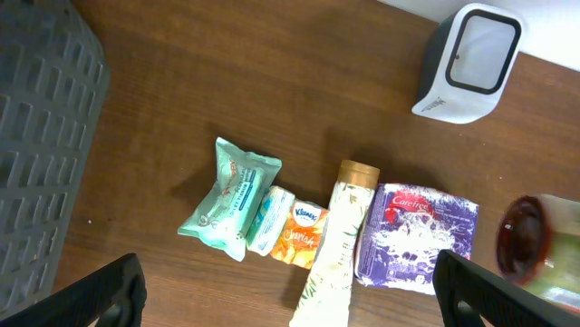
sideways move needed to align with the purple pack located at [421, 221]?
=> Right 14.9 centimeters.
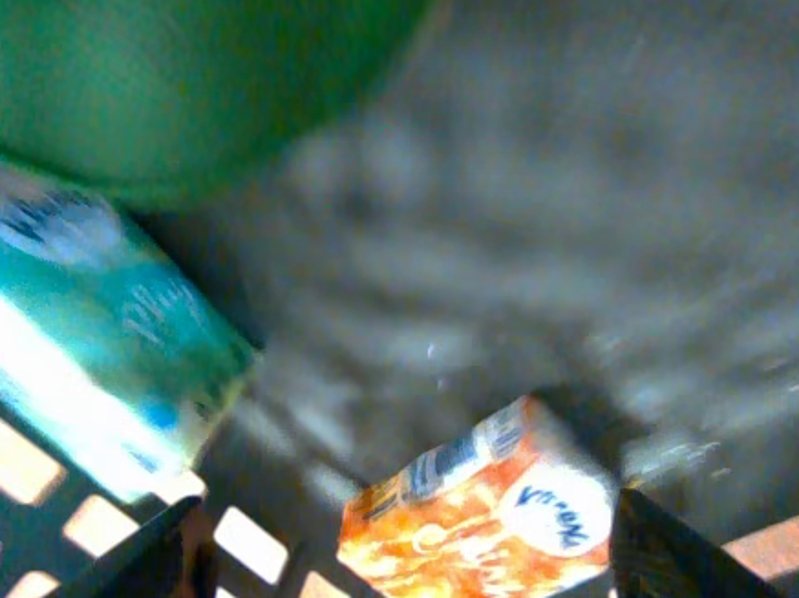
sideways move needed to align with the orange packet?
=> Right 1.7 centimeters.
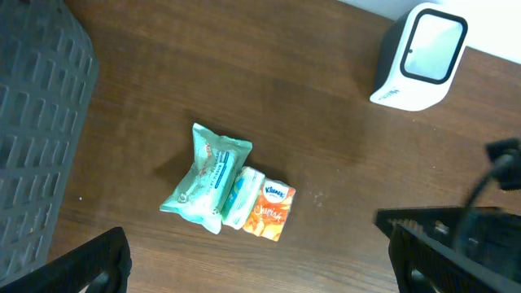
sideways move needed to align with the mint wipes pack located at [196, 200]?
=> Left 7.8 centimeters.
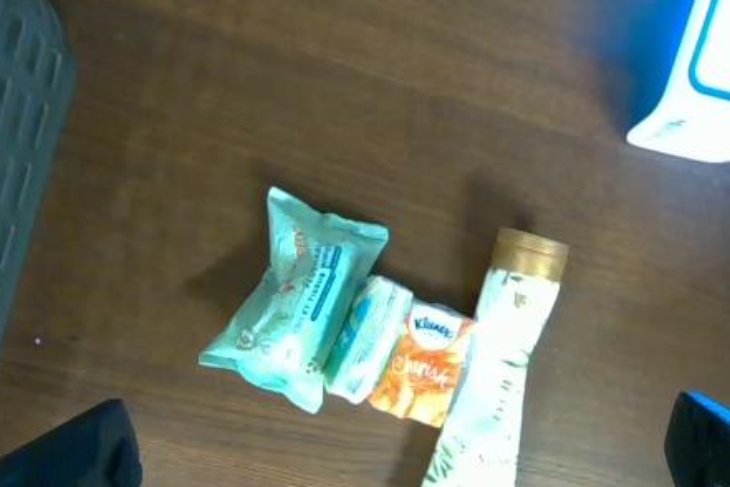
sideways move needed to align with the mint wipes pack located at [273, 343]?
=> Left 7.8 centimeters.
